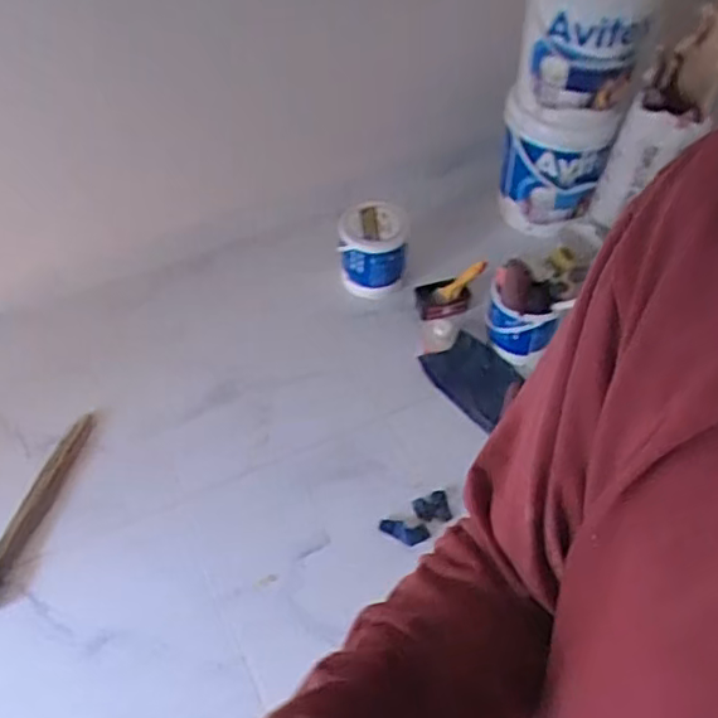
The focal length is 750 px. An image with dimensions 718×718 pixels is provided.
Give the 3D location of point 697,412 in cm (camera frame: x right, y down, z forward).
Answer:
(10.6, 1.7, 23.6)

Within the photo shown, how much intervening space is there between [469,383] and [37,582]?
39.64 inches

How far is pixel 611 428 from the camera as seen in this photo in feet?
0.90

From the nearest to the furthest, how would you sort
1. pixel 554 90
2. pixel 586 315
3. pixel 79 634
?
pixel 586 315 < pixel 79 634 < pixel 554 90

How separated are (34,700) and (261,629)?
420mm

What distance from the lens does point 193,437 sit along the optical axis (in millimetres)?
1696

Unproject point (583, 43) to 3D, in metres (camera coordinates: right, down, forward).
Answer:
(0.497, -0.698, 1.665)

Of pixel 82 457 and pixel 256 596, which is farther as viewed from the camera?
pixel 82 457

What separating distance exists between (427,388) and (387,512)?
1.036 feet

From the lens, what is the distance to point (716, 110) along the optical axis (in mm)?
1688

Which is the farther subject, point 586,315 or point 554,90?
point 554,90

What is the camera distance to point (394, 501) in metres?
1.61

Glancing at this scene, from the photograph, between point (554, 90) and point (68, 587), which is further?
point (554, 90)

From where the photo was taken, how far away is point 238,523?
1575 millimetres

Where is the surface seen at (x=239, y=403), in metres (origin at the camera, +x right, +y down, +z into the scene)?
(-0.271, 0.102, 1.716)

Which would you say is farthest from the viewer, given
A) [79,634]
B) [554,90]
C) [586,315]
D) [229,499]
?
[554,90]

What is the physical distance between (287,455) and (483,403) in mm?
467

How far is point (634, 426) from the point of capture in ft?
0.85

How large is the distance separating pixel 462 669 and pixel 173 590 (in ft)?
4.14

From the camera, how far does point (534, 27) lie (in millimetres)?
1649

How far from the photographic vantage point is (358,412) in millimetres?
1733

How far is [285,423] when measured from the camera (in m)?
1.72

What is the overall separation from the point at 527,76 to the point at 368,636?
5.336ft
